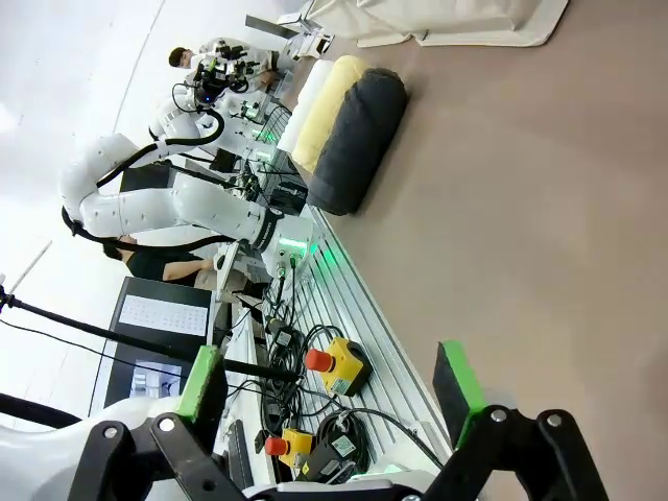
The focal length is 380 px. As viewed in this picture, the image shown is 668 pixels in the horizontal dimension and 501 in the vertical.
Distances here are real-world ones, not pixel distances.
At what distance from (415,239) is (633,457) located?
29.0 cm

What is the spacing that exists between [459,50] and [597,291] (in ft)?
1.155

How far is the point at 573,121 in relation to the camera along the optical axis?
0.782 feet

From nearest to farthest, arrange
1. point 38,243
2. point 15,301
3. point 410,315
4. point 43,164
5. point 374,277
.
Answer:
point 410,315
point 374,277
point 15,301
point 38,243
point 43,164

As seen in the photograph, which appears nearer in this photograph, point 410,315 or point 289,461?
point 410,315

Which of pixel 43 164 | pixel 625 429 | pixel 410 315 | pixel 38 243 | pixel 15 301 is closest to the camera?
pixel 625 429

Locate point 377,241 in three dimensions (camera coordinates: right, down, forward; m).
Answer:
(0.051, -0.020, 0.457)

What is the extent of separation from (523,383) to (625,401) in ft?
0.253

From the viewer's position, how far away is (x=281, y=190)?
2087mm

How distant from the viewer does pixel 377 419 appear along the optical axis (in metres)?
0.566

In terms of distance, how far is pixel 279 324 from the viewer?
98.8cm

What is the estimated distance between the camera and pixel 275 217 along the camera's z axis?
1024 millimetres

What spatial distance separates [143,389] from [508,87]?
120.7 centimetres

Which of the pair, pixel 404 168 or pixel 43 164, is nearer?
pixel 404 168

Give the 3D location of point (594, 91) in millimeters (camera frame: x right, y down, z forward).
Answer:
(200, -128, 223)

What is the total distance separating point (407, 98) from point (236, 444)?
1000mm

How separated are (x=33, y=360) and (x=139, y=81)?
3.913 m

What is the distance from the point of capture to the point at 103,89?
14.092 ft

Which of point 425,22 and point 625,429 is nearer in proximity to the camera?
point 625,429

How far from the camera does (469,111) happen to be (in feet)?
1.192

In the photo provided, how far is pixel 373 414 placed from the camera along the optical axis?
22.80 inches

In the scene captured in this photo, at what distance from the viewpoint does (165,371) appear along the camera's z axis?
1127 millimetres

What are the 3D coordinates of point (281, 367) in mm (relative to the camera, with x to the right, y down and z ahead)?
(-139, 286, 953)
